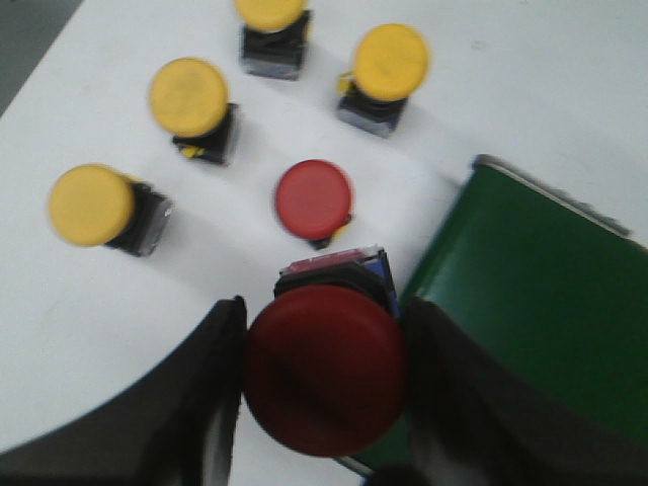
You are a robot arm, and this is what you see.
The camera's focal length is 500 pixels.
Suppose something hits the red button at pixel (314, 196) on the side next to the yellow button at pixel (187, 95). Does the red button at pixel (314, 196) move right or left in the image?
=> right
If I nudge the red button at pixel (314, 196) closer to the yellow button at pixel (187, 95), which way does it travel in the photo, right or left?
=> left
